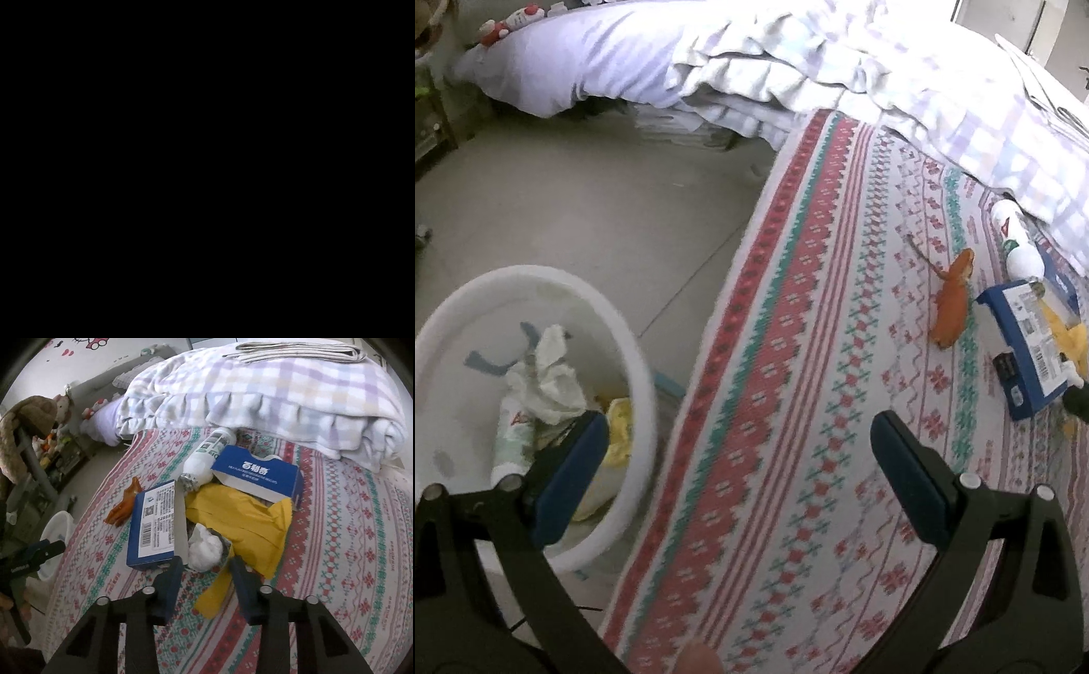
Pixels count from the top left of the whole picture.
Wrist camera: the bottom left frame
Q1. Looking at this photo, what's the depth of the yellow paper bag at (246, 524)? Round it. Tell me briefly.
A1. The camera sees the yellow paper bag at (246, 524) at a depth of 14 centimetres.

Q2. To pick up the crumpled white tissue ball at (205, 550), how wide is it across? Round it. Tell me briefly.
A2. The real-world width of the crumpled white tissue ball at (205, 550) is close to 3 centimetres.

